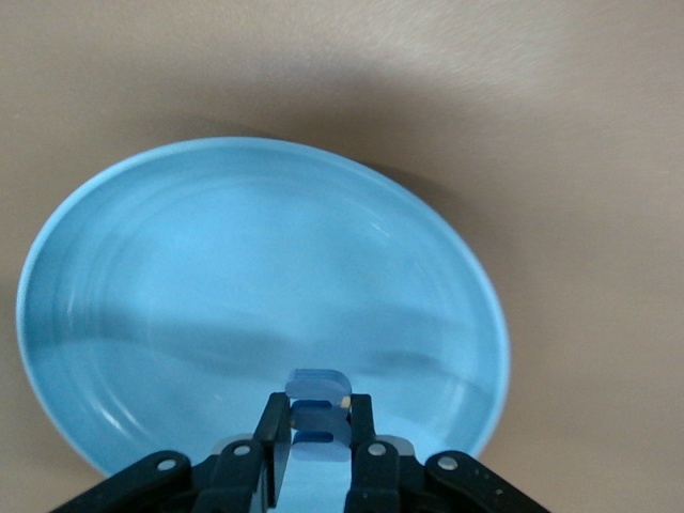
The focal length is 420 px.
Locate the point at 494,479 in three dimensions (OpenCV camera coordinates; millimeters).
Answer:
(37, 54, 102)

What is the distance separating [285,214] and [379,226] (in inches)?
1.43

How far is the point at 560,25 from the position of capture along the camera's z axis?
138 millimetres

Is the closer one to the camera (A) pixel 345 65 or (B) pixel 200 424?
(A) pixel 345 65

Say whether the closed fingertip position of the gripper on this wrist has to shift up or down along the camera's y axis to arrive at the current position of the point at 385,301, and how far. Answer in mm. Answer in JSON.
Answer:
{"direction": "up", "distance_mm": 45}

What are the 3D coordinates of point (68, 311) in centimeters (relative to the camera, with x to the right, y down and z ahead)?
(-11.3, 2.1, 16.8)

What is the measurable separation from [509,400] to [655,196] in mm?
112

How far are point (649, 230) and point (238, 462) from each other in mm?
175

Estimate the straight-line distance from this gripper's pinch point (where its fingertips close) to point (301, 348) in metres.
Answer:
0.032

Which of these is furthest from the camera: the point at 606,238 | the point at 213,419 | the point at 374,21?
the point at 213,419

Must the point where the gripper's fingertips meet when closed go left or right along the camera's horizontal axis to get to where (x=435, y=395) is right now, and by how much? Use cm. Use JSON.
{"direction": "right", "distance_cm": 5.1}

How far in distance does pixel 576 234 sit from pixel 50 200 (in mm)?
215

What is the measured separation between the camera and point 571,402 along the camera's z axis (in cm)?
20.4

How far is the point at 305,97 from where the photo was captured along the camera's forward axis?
14.9 cm

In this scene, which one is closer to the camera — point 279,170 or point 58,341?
point 279,170

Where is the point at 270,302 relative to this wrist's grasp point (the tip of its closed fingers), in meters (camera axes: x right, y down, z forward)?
(-0.021, -0.045, 0.012)

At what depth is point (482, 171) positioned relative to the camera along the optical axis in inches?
6.24

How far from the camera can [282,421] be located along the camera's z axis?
0.470 ft

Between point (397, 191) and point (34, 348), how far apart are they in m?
0.159

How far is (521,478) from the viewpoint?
0.747 ft

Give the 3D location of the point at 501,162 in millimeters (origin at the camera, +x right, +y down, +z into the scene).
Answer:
(59, -37, 157)

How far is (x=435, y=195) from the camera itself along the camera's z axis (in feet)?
0.536

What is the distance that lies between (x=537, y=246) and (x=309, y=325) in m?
0.101

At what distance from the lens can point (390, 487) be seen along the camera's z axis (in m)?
0.095

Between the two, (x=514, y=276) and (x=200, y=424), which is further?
(x=200, y=424)

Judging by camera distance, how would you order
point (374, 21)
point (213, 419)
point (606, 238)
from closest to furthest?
point (374, 21)
point (606, 238)
point (213, 419)

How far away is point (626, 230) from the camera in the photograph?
0.166 meters
